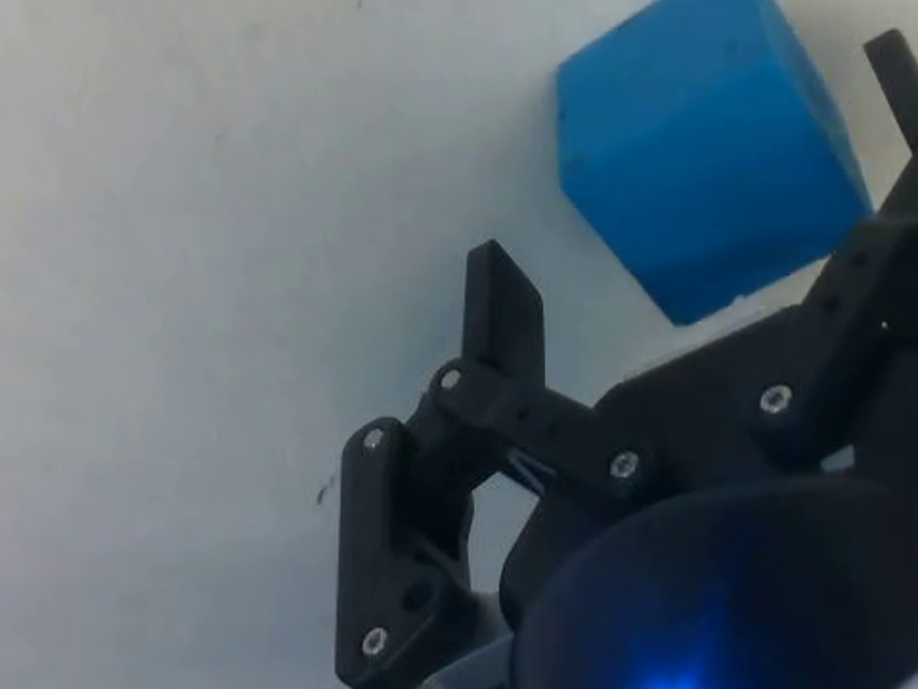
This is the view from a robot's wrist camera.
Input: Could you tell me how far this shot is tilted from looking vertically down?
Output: 41 deg
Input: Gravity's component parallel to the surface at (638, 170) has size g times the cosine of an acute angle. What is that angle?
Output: 85 deg
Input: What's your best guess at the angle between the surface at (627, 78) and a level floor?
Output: 90 deg
